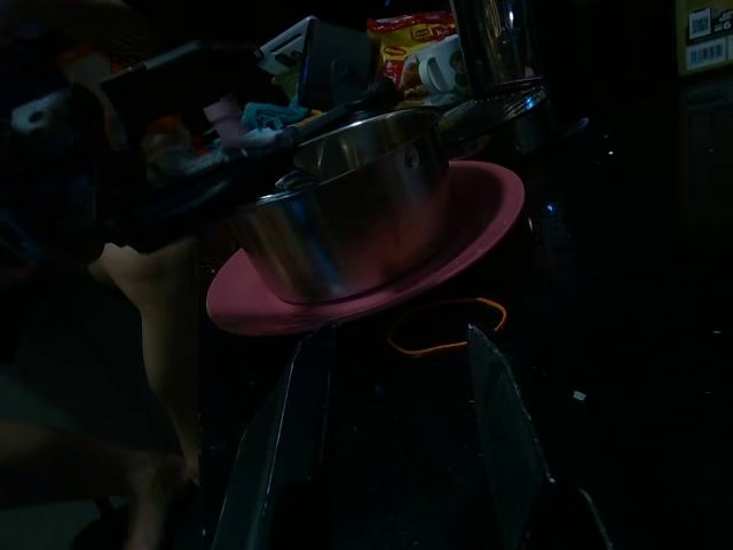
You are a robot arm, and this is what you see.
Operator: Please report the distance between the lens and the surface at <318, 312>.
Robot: About 25.4 centimetres.
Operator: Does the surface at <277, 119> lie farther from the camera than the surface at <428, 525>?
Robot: Yes.
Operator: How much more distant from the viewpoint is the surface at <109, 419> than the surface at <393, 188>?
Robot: About 66.0 centimetres.
